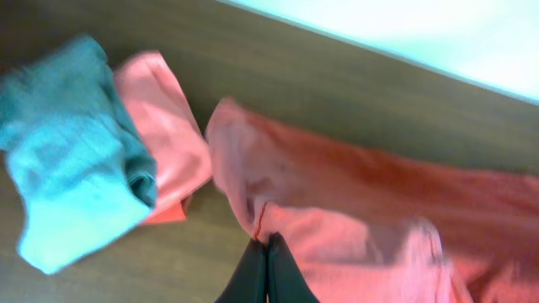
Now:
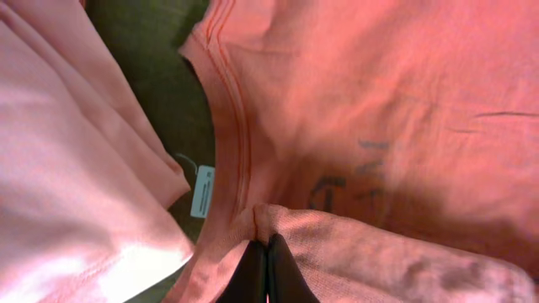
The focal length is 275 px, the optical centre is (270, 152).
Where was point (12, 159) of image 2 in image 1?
[174, 132]
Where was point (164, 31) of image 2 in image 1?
[207, 109]
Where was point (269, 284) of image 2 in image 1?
on the gripper
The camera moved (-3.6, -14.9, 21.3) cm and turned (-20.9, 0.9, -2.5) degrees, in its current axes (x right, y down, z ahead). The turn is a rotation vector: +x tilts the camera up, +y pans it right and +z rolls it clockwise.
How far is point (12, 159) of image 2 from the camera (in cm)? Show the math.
Match in image 1: (174, 132)
Lens distortion: small
With the camera's turn undone = (174, 132) rotated by (20.9, -0.9, 2.5) degrees = (162, 18)
Shift in x = 162 - 12 = 150 px
Pixels from centre = 162 - 270 = -108 px
Depth = (focal length * move right - pixels from centre * move ahead) / shift = (275 * (-3.6) - (-108) * 21.3) / 150 = (-990 - (-2300.4)) / 150 = 1310.4 / 150 = 8.7 cm
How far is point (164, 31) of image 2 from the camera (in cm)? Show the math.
Match in image 1: (207, 109)
Lens distortion: small
With the camera's turn undone = (207, 109) rotated by (20.9, -0.9, 2.5) degrees = (198, -9)
Shift in y = -9 - 31 = -40 px
Pixels from centre = -9 - 152 = -161 px
Depth = (focal length * move down - pixels from centre * move ahead) / shift = (275 * (-14.9) - (-161) * 21.3) / (-40) = (-4097.5 - (-3429.3)) / (-40) = -668.2 / (-40) = 16.7 cm
